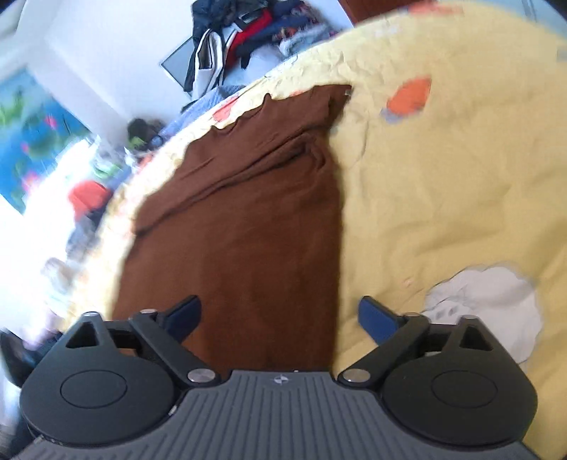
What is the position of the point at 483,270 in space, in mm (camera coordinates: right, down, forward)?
(113, 18, 114)

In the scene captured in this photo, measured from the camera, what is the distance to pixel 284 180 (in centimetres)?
27.0

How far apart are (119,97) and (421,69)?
3253mm

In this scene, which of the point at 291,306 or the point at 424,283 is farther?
the point at 291,306

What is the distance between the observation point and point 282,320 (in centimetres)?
17.9

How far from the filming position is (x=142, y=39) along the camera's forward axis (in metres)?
1.793

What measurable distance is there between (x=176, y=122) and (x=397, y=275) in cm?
120.2

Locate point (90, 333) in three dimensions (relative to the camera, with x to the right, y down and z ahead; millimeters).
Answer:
(-66, 34, 69)

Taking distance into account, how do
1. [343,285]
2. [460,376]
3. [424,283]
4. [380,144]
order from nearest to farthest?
[460,376], [424,283], [343,285], [380,144]

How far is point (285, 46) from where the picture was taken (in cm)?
158.6

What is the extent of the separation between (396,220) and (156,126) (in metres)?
3.162

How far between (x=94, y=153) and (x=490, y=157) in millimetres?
2859

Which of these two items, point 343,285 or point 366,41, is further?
point 366,41

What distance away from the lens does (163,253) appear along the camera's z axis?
347 millimetres

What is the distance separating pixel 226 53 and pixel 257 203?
1.847 m

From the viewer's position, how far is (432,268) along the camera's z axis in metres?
0.135

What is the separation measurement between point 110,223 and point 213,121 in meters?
0.462

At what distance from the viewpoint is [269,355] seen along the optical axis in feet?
0.552

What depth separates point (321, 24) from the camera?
1546mm

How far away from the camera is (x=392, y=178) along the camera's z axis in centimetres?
18.9

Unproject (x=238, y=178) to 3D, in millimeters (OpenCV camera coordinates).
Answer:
(-53, -74, 326)

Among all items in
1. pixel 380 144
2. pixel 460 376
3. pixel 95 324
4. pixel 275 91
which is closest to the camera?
pixel 460 376

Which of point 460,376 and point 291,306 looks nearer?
point 460,376
